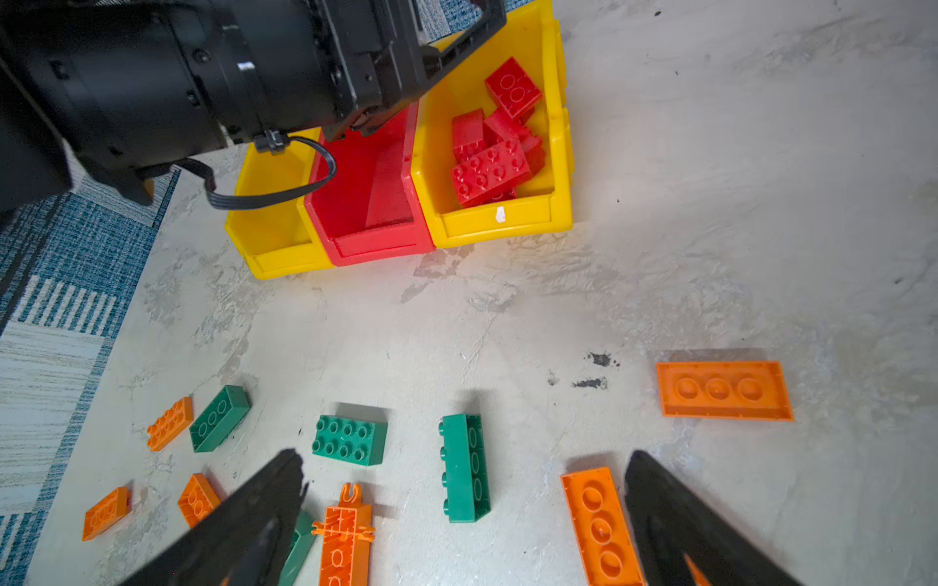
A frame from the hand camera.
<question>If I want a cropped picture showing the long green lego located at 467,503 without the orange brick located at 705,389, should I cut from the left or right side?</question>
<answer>right</answer>
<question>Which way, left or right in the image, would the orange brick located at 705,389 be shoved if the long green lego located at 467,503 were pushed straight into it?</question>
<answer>right</answer>
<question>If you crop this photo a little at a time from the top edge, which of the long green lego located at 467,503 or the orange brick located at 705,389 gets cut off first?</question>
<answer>the orange brick</answer>
